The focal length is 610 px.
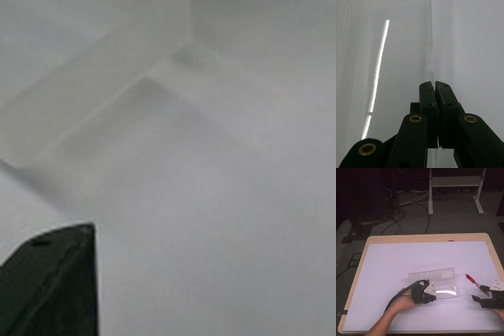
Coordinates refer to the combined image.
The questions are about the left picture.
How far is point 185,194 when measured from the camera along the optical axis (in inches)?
6.58

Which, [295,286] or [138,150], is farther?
[138,150]

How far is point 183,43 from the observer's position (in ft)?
0.689

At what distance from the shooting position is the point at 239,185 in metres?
0.167

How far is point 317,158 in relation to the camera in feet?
0.557

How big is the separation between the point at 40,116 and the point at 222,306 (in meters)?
0.074

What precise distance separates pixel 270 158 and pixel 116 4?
9.5 centimetres

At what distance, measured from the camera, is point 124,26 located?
0.183 m

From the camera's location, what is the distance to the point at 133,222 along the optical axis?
0.535 feet

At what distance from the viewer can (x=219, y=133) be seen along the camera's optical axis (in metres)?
0.181

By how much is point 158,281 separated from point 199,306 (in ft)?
0.042

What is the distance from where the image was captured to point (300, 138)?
176mm

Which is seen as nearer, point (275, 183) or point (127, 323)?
point (127, 323)

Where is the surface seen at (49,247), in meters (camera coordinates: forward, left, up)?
(0.089, 0.017, -0.012)

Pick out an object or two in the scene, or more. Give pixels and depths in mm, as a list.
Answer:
- box [43, 9]: 235 mm

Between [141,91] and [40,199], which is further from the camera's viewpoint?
[141,91]

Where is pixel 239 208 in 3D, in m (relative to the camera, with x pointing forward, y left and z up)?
(0.162, -0.019, -0.011)
